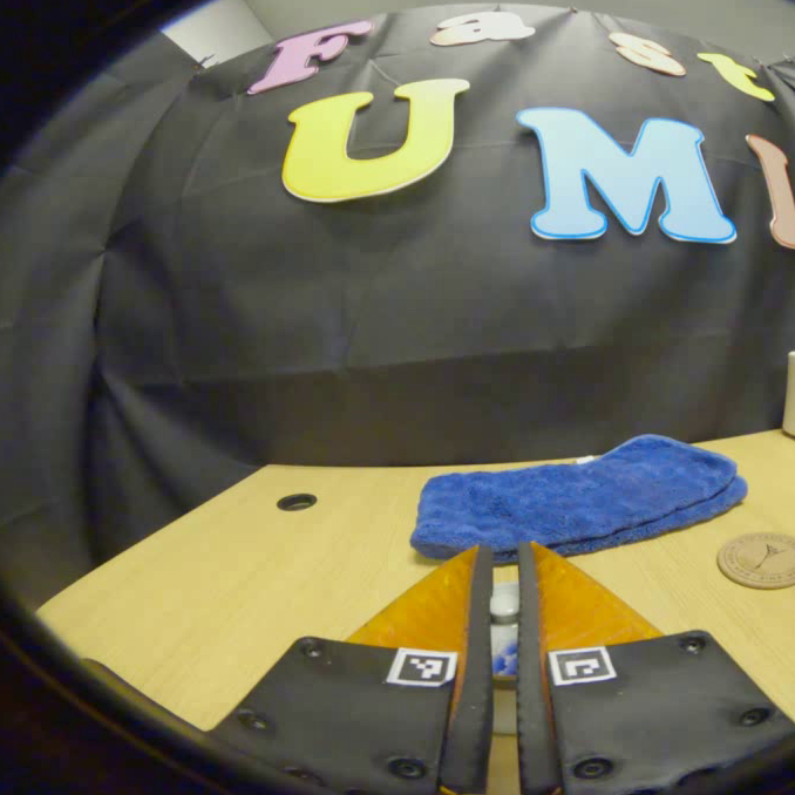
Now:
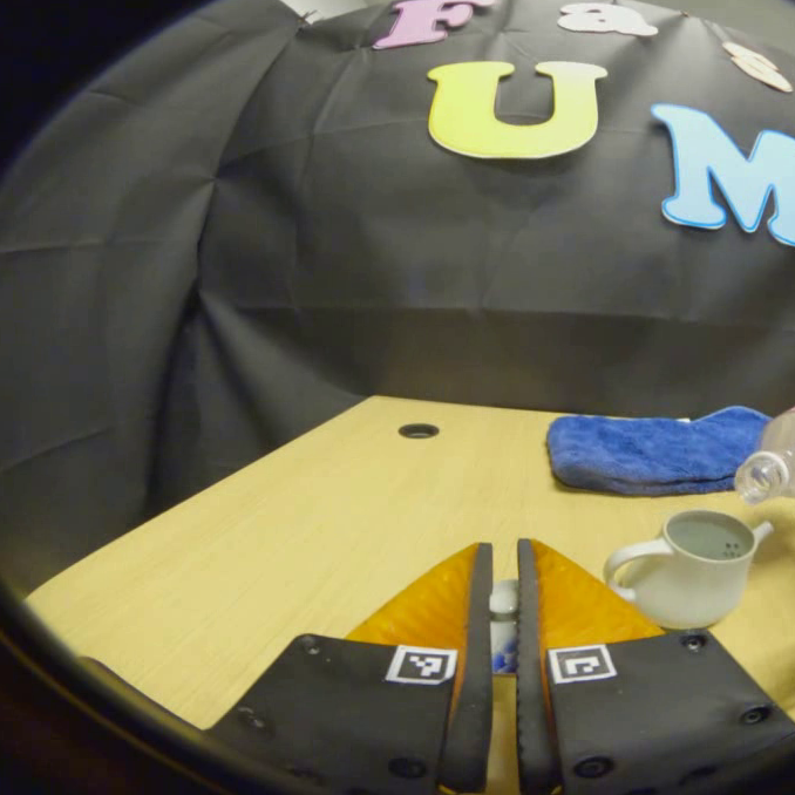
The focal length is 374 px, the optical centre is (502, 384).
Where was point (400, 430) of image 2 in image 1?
[279, 503]
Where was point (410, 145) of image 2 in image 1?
[267, 199]
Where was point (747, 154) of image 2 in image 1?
[629, 148]
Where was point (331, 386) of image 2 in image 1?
[227, 458]
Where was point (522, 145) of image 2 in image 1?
[373, 181]
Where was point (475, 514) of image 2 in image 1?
[323, 598]
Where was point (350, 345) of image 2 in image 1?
[233, 415]
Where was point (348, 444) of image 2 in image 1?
[229, 522]
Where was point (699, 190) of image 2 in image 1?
[573, 197]
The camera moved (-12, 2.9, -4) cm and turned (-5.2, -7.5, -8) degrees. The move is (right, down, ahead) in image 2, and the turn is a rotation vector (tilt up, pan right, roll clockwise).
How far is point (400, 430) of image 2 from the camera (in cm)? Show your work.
In image 1: (279, 503)
Lens distortion: too large to triangulate
Depth ~ 52.2 cm
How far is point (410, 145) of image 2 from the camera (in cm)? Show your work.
In image 1: (267, 199)
Lens distortion: too large to triangulate
Depth ~ 51.6 cm
